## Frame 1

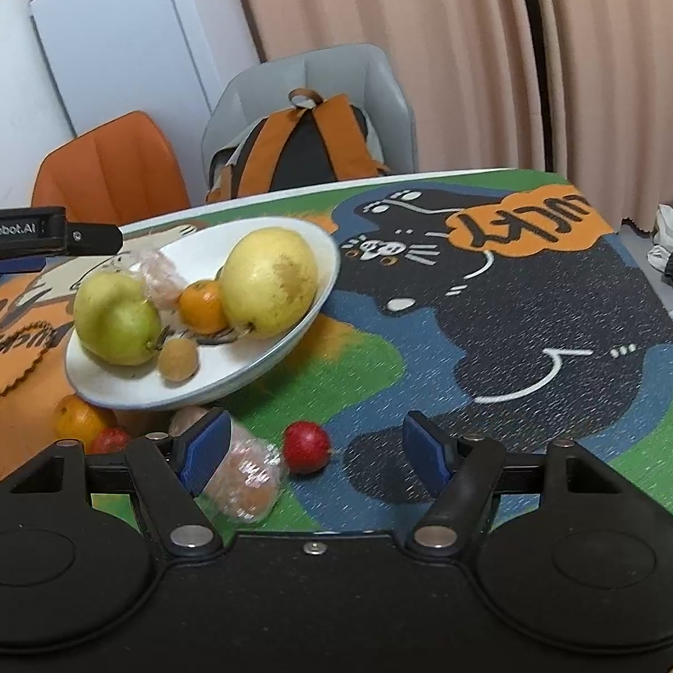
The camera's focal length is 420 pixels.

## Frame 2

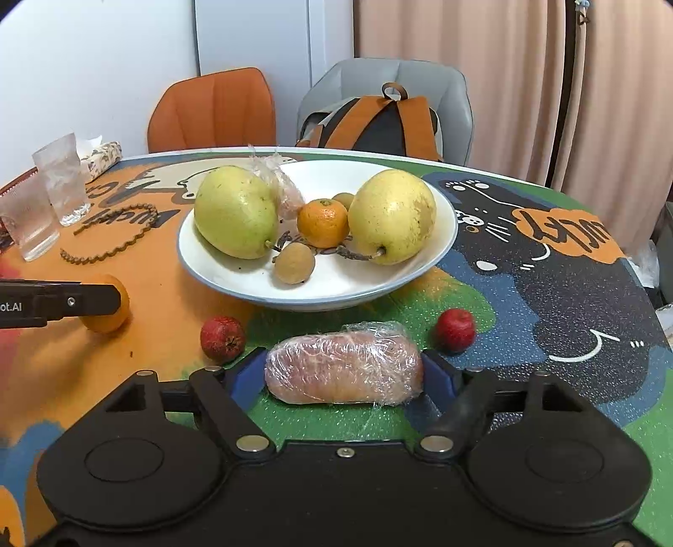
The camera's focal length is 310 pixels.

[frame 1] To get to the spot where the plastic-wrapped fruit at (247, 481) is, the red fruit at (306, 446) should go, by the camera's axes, 1.0 in left, 0.6 in down and 0.3 in back.
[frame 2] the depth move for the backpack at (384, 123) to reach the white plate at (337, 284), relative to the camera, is closer
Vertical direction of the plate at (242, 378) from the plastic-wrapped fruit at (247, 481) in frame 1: up
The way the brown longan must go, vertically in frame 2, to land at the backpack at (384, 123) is up.
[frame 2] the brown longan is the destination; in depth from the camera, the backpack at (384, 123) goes closer
